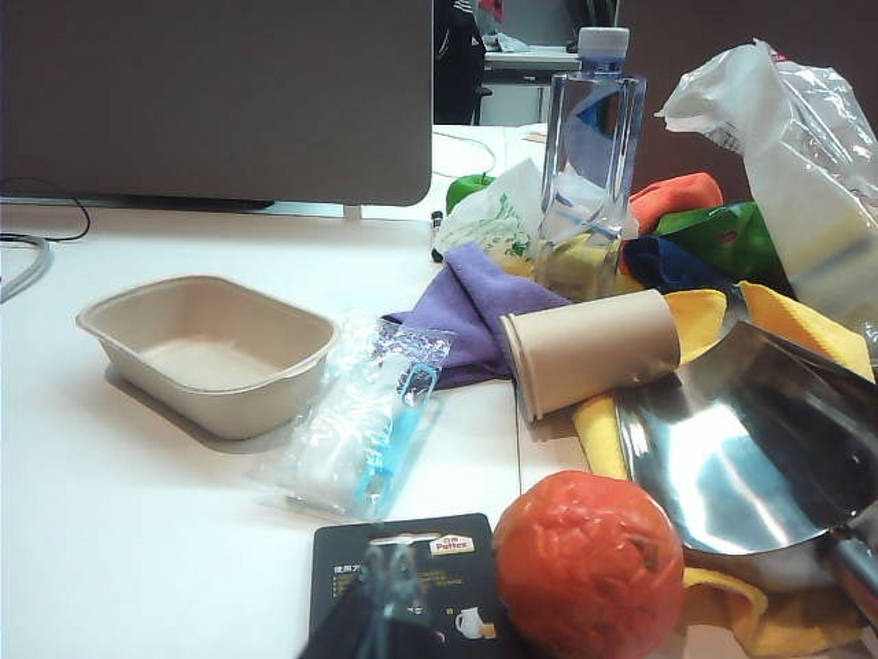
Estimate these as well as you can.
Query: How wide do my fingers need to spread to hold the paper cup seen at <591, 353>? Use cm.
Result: 5.6
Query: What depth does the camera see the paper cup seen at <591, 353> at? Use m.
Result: 0.369
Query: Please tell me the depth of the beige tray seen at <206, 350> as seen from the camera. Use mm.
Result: 476
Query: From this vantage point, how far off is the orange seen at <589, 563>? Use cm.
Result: 22.5
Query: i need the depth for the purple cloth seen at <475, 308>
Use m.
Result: 0.468
